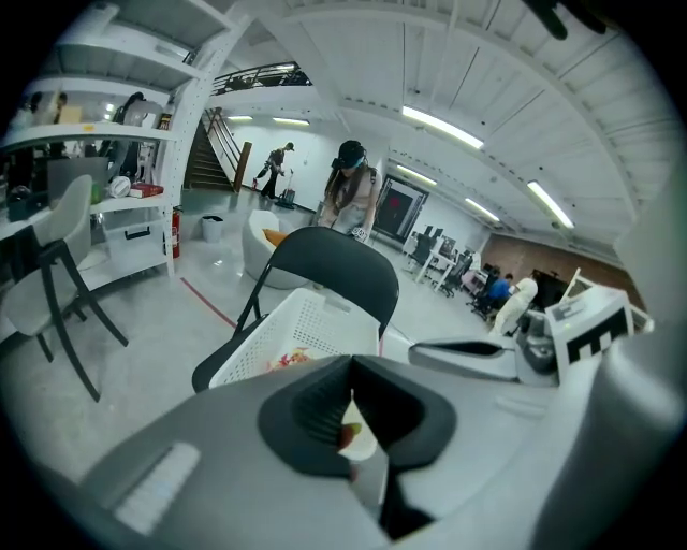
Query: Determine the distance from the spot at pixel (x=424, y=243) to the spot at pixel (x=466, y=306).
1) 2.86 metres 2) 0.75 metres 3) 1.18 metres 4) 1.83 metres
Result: 4
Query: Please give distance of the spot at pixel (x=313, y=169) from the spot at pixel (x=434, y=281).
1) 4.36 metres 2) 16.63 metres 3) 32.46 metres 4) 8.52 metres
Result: 1
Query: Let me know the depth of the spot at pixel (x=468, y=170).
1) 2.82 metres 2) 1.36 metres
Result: 1
